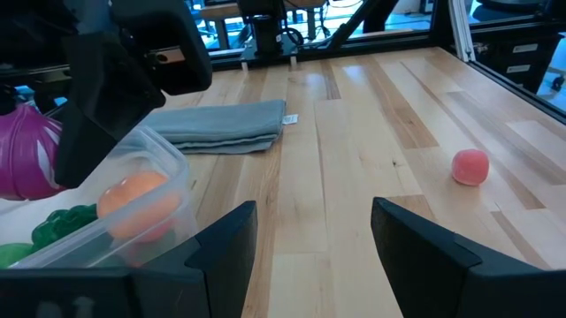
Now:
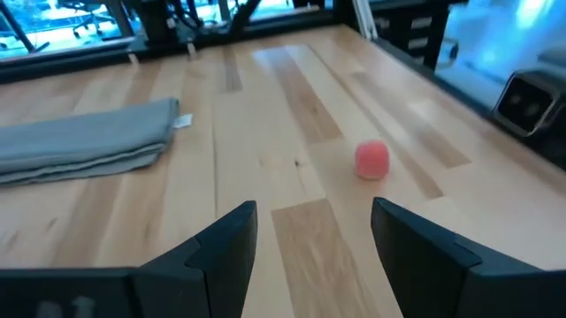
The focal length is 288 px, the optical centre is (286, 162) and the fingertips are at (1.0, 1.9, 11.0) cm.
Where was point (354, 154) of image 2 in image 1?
[451, 161]
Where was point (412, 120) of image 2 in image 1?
[512, 138]
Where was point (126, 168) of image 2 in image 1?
[246, 150]
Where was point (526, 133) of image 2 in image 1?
out of view
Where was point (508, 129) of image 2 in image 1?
out of view
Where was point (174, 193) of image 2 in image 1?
[287, 174]
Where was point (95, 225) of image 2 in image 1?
[226, 190]
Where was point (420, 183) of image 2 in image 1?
[519, 194]
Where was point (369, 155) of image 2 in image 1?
[468, 163]
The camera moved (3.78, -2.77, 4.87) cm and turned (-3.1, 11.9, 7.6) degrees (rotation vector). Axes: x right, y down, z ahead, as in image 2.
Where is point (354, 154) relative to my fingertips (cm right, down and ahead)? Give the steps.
In image 1: (451, 161)
Lens distortion: small
With the camera's turn undone = (451, 161) rotated by (3.1, -11.9, -7.6) degrees = (377, 130)
Parallax in y = 130 − 154 = -24 px
Pixels from centre = 130 − 162 = -32 px
Depth = (focal length × move down − pixels from centre × move ahead) ÷ parallax = (288 × (-2.77) − (-32) × 4.87) ÷ (-24) = (-797.76 − (-155.84)) ÷ (-24) = -641.92 ÷ (-24) = 26.7 cm
Right of the camera = (x − centre x) × depth ÷ focal length = (354 − 286) × 26.7 ÷ 288 = 6.3 cm
Down from the camera = (y − centre y) × depth ÷ focal length = (154 − 162) × 26.7 ÷ 288 = -0.7 cm
Offset = (right, down, depth) − fingertips = (6.3, -0.7, 26.7) − (1.0, 1.9, 11.0) = (5.3, -2.6, 15.7) cm
Between the fingers? no
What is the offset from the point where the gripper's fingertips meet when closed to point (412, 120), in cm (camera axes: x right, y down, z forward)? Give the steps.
In image 1: (512, 138)
Lens distortion: small
With the camera's turn undone = (512, 138) rotated by (3.1, -11.9, -7.6) degrees = (424, 103)
Parallax in y = 103 − 120 = -17 px
Pixels from centre = 103 − 162 = -59 px
Depth = (focal length × move down − pixels from centre × move ahead) ÷ parallax = (288 × (-2.77) − (-59) × 4.87) ÷ (-17) = (-797.76 − (-287.33)) ÷ (-17) = -510.43 ÷ (-17) = 30.0 cm
Right of the camera = (x − centre x) × depth ÷ focal length = (412 − 286) × 30.0 ÷ 288 = 13.1 cm
Down from the camera = (y − centre y) × depth ÷ focal length = (120 − 162) × 30.0 ÷ 288 = -4.4 cm
Offset = (right, down, depth) − fingertips = (13.1, -4.4, 30.0) − (1.0, 1.9, 11.0) = (12.1, -6.3, 19.0) cm
Between the fingers? no
